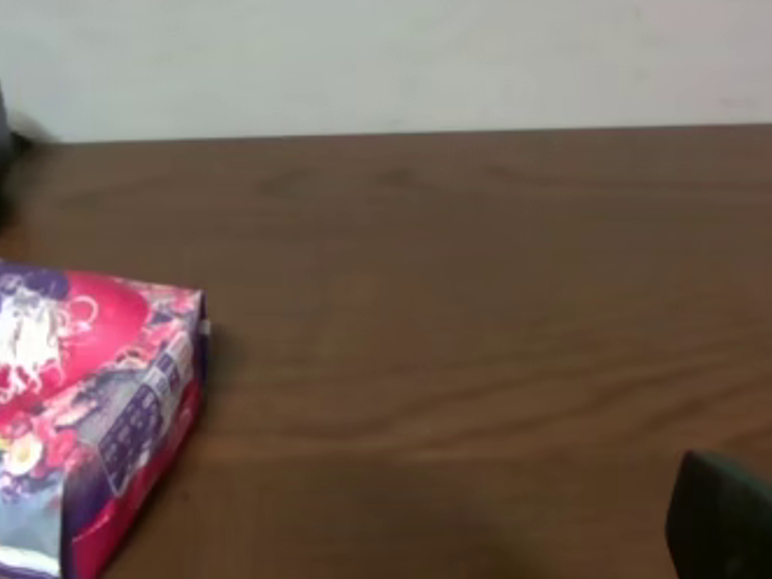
Q1. gripper left of the purple-pink pack at [15, 409]? (Y/N)
A1. N

Q2. In the direction the gripper is pointing, would moving 100 mm take the fingertips beyond the purple-pink pack at [15, 409]? (Y/N)
A2. N

